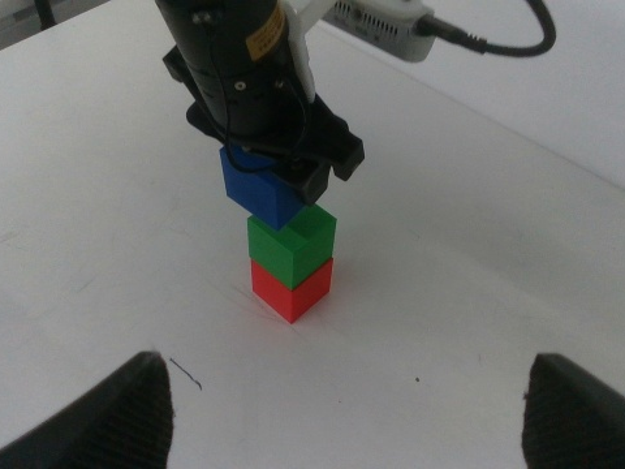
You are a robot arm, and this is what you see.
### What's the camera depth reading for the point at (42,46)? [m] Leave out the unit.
0.74

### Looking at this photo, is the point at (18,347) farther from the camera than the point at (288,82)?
Yes

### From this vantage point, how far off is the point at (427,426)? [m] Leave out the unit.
0.47

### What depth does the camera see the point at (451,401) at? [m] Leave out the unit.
0.48

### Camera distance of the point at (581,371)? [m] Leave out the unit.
0.11

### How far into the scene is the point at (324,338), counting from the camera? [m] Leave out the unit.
0.51

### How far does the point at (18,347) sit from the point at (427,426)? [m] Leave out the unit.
0.34

